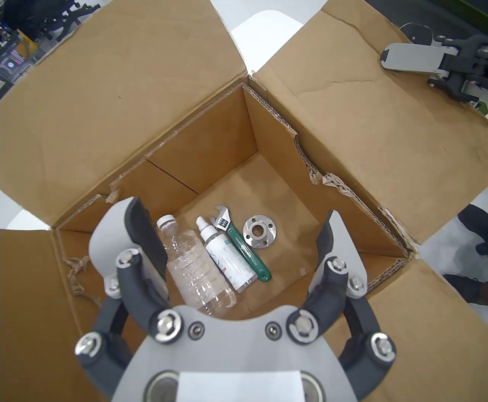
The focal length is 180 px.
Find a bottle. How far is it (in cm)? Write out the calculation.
Position in the image: (204, 289)
Edges: (173, 278), (209, 255)
Apparent span = √((209 - 173)² + (278 - 255)²) = 43 px
Real span ≈ 6.2 cm
Distance from the camera = focal length · real span / apparent span = 180 · 6.2 / 43 = 26.0 cm
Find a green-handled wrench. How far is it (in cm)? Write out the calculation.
Position in the image: (222, 222)
Edges: (218, 214), (263, 281)
Apparent span = √((263 - 218)² + (281 - 214)²) = 81 px
Real span ≈ 13.5 cm
Distance from the camera = focal length · real span / apparent span = 180 · 13.5 / 81 = 30.0 cm
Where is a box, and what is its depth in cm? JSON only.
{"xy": [154, 110], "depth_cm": 19.8}
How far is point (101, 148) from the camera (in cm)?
19.8
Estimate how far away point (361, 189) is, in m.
0.16
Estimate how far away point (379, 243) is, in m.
0.18
